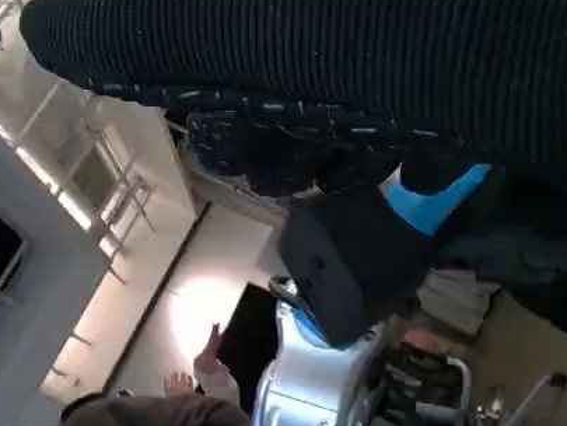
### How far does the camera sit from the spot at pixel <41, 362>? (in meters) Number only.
3.338

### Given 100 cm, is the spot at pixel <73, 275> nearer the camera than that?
No

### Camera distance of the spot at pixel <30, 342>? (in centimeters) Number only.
335.1

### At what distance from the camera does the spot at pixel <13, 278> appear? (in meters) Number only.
3.418

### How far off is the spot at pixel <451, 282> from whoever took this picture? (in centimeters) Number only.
422.4

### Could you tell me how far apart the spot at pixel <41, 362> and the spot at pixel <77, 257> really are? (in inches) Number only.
26.6

